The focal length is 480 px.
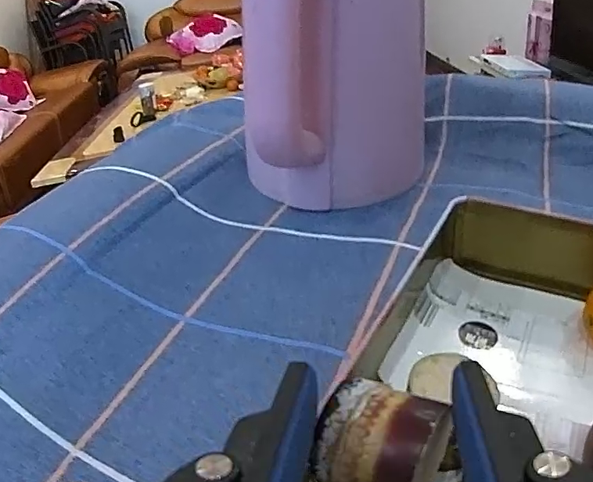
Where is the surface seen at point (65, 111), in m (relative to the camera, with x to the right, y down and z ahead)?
(-1.303, -0.704, 2.368)

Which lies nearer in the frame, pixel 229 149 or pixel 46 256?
pixel 46 256

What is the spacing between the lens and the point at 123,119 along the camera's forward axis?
1.726m

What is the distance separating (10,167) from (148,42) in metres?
2.024

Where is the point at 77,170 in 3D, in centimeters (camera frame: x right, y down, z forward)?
(-67.5, -21.3, 134.0)

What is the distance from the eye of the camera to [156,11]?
3.645m

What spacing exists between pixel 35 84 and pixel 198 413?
132.21 inches

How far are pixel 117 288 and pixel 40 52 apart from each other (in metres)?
3.939

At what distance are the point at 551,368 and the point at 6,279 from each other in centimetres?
28.4

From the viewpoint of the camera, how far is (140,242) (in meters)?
0.283

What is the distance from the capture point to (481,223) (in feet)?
0.746

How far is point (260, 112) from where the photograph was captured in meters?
0.236

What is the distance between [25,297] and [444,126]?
1.113 ft

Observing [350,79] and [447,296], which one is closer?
[447,296]

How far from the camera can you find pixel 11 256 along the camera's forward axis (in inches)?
9.92

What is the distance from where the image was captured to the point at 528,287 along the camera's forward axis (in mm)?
226

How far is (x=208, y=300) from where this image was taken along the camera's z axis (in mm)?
249

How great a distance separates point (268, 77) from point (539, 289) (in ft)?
0.575

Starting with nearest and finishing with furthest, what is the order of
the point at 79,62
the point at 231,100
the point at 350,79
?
the point at 350,79 → the point at 231,100 → the point at 79,62

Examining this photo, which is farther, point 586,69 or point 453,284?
point 586,69

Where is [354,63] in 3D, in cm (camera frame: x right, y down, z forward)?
(3.2, -10.6, 27.2)

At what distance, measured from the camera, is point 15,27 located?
3193mm

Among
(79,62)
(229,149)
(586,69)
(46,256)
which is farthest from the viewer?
(79,62)
